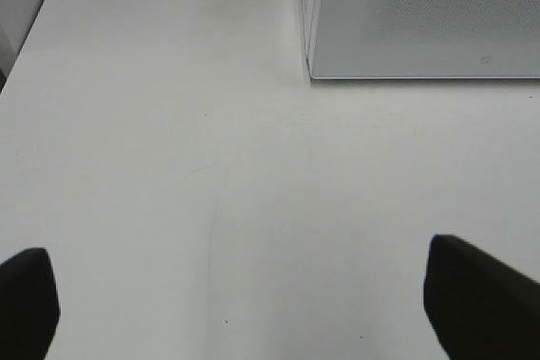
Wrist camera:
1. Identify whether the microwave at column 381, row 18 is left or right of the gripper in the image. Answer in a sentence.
To center on the microwave at column 381, row 18, the arm must translate right.
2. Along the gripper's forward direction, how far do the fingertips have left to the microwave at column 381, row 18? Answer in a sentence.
To be level with the microwave at column 381, row 18, the gripper must still advance 14.1 in.
